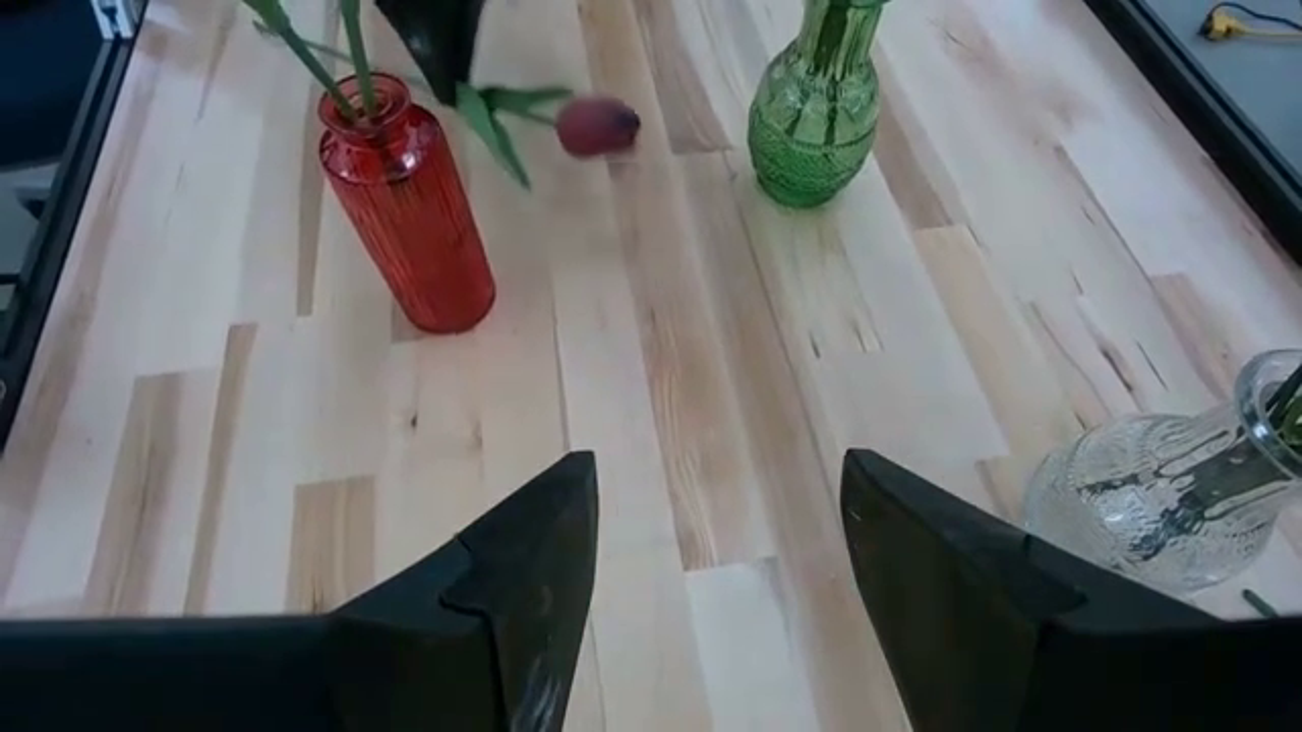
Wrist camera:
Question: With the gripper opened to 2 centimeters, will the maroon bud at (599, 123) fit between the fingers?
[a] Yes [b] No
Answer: b

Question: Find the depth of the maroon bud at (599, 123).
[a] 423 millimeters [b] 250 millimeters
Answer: a

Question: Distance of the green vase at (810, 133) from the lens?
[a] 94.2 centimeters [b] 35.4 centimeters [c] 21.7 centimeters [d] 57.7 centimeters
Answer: b

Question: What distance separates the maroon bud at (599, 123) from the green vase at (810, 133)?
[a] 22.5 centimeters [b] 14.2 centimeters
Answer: b

